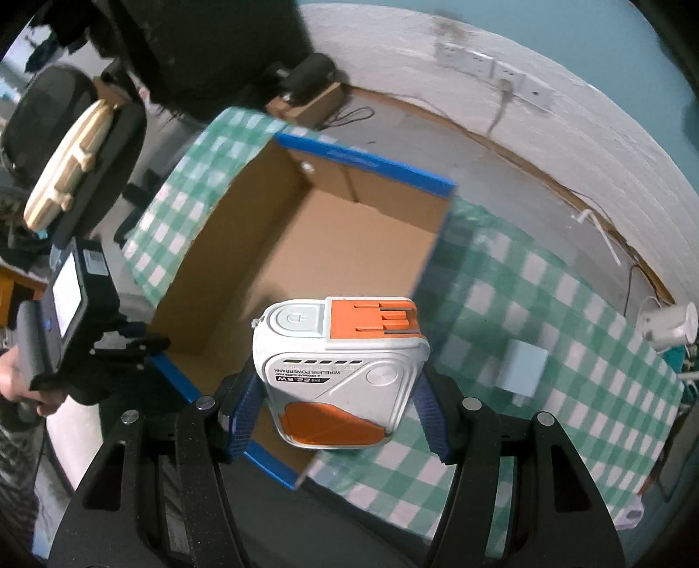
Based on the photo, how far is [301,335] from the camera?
93 mm

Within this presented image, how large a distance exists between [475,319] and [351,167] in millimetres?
227

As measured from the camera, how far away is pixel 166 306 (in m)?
0.26

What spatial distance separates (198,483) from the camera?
0.04 metres

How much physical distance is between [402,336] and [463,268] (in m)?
0.25

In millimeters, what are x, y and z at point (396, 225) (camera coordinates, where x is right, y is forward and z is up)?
(76, 345, 77)

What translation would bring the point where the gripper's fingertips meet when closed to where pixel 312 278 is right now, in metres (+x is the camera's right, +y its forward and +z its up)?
(-0.035, 0.221, 0.043)

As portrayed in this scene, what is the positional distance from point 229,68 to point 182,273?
2.548 feet

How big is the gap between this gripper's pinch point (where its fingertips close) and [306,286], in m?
0.23

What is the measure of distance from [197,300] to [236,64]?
0.81 m

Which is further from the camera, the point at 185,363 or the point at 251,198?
the point at 251,198

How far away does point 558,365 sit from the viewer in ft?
0.84

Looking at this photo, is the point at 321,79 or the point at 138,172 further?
the point at 138,172

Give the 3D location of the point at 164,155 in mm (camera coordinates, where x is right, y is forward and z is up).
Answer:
(-923, 1102, 679)

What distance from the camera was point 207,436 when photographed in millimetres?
65

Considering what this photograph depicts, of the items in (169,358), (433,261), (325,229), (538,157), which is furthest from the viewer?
(538,157)

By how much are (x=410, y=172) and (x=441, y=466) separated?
337 millimetres

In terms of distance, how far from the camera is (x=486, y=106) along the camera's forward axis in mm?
598

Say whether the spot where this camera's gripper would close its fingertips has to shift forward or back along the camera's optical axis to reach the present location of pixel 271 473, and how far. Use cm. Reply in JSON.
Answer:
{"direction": "forward", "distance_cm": 5.5}

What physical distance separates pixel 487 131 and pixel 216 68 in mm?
891

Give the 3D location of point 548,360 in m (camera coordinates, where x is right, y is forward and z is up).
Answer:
(0.273, 0.262, -0.100)

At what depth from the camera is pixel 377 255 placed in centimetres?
34.0

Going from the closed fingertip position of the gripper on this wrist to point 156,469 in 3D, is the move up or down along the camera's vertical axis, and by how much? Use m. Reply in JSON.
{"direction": "down", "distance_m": 0.021}

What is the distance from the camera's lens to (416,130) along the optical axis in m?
0.81

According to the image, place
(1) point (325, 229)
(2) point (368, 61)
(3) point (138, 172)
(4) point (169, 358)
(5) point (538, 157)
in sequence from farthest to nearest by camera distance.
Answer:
(3) point (138, 172) > (2) point (368, 61) > (5) point (538, 157) > (1) point (325, 229) > (4) point (169, 358)

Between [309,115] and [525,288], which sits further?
[309,115]

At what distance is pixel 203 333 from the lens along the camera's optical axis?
34.0 centimetres
